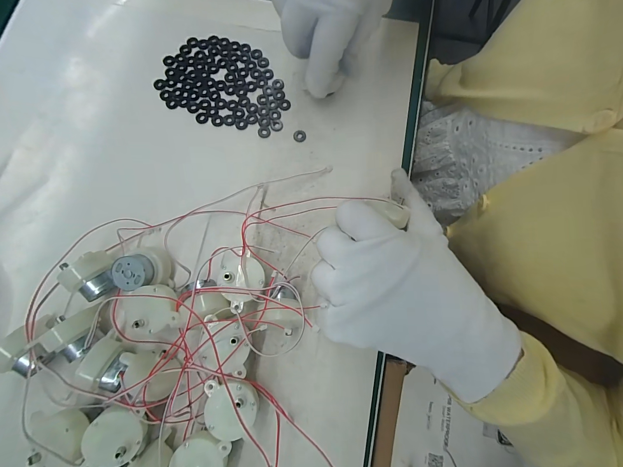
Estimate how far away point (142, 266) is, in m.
0.193
